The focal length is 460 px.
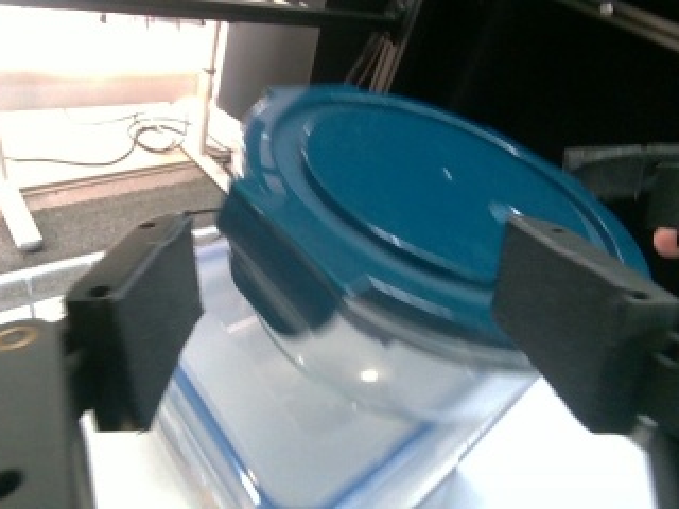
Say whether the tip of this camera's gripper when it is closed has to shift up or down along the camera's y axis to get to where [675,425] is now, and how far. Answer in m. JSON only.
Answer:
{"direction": "down", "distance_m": 0.025}

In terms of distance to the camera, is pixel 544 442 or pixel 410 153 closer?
pixel 410 153

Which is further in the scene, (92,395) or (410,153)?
(410,153)

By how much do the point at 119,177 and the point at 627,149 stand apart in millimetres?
1804

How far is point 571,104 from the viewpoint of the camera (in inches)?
45.10

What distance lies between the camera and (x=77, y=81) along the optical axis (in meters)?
1.73

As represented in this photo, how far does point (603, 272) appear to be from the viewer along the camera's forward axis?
84mm

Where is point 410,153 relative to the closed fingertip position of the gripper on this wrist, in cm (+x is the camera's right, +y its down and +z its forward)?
(2.6, -4.5, 8.5)

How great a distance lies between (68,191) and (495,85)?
1.44 m

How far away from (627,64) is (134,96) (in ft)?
5.86

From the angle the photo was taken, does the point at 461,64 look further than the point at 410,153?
Yes

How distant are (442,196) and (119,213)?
63.38 inches

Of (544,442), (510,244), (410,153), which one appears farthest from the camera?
(544,442)

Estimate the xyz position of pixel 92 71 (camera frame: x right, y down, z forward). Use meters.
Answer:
(-0.977, -0.725, 1.760)

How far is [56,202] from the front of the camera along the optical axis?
1.52 metres

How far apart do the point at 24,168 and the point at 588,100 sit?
177.6 cm

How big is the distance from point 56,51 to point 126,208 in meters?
0.64

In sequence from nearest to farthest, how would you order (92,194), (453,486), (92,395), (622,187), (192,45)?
(92,395)
(622,187)
(453,486)
(92,194)
(192,45)

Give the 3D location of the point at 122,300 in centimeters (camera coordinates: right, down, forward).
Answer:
(-3.4, 0.7, 7.0)

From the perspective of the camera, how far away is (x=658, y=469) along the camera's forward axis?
0.08m

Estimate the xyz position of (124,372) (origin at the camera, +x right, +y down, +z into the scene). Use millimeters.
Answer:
(-35, 19, 73)

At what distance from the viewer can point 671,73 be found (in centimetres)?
100.3

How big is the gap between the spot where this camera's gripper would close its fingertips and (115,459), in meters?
0.35

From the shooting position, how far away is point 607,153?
0.23 meters

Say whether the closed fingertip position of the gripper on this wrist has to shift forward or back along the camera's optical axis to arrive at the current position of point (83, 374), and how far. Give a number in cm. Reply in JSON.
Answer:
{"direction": "back", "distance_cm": 4.1}

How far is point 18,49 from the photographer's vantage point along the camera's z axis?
1518 mm

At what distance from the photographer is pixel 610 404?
3.26 inches
